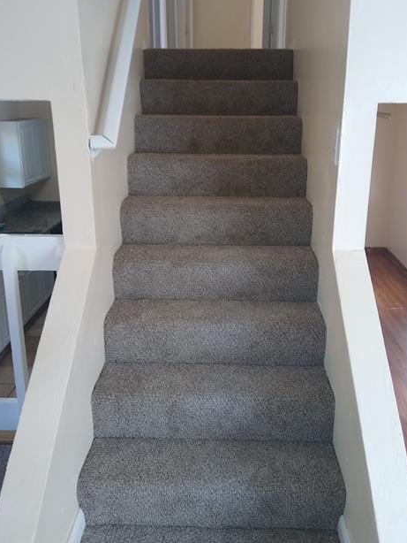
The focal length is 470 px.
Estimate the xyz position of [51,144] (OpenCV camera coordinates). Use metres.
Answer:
(-0.59, -0.49, 1.82)

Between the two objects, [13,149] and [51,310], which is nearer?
[51,310]

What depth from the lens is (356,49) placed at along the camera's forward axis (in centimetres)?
142

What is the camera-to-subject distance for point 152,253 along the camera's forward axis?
2058 millimetres

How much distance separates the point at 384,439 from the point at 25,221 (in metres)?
2.28

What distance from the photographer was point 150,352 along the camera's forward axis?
188 cm

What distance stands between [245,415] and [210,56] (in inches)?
81.3

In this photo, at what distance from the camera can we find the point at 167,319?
188cm

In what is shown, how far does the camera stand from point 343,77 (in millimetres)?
1477

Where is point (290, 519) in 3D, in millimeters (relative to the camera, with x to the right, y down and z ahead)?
(287, 814, 1580)

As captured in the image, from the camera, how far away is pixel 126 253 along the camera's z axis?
2.06 m

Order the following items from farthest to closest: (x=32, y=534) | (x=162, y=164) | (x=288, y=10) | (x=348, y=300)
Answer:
(x=288, y=10)
(x=162, y=164)
(x=348, y=300)
(x=32, y=534)

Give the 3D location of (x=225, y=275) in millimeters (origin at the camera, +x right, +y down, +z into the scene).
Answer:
(95, 15, 1990)

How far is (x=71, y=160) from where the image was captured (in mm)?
1626

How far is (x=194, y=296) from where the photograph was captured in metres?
2.02

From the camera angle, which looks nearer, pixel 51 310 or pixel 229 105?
pixel 51 310

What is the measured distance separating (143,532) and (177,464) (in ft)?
0.78

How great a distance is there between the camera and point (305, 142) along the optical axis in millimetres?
2289

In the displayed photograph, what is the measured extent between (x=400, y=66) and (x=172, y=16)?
9.66 feet

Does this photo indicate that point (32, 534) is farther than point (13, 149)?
No

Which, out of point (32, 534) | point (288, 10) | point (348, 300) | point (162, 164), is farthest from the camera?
point (288, 10)

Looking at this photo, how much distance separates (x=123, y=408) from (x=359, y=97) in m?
1.34

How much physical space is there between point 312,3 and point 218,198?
0.97 m
